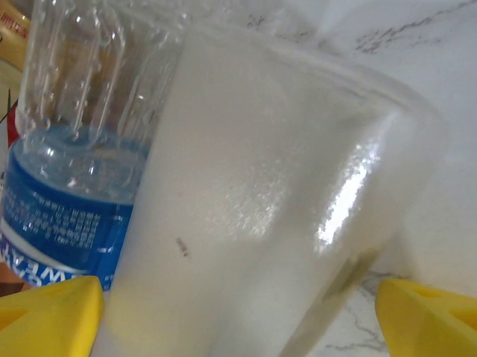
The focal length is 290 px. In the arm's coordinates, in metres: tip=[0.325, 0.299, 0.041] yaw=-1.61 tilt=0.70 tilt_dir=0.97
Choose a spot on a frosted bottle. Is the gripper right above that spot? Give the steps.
Frosted bottle: pixel (260, 208)
Going straight down, the gripper lands at: (257, 282)
Offset right in the image ≈ 0.002 m
Offset up in the image ≈ 0.027 m
Image right, in the arm's axes = (cos(yaw), sin(yaw)) = (cos(-1.61), sin(-1.61)) = (-0.039, -0.999)
Image up, in the arm's axes = (-sin(yaw), cos(yaw)) = (0.999, -0.039)
Move = offset right × image right + offset up × image up = 0.002 × (-0.039, -0.999) + 0.027 × (0.999, -0.039) = (0.027, -0.003) m
Target = tip + move = (0.325, 0.299) + (0.027, -0.003) = (0.352, 0.296) m
Length of the move = √(0.027² + (-0.003)²) = 0.027 m
Lined up (within 0.02 m)? 0.027 ≥ 0.02, so no
